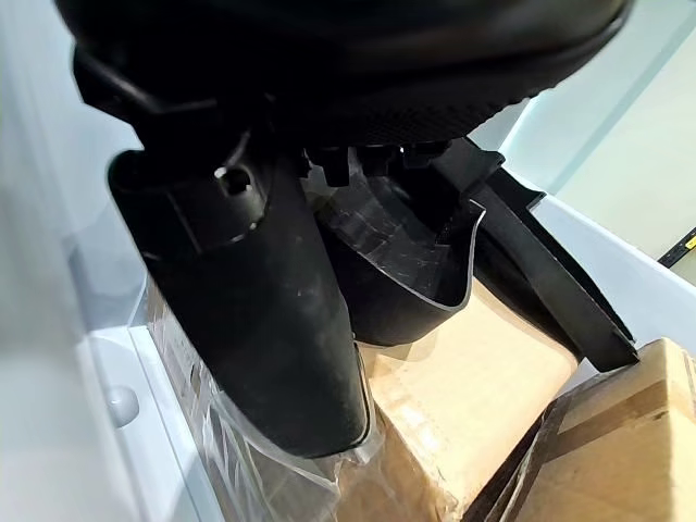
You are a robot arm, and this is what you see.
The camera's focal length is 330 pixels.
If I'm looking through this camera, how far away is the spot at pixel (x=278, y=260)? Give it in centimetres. About 6.0 cm.
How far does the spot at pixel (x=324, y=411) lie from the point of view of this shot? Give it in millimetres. About 83 mm.
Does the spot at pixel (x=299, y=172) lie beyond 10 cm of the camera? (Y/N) N.
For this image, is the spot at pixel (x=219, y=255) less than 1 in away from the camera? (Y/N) N.
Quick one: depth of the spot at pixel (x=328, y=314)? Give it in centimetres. About 7.4 cm.
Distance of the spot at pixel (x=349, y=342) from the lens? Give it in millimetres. About 85 mm.
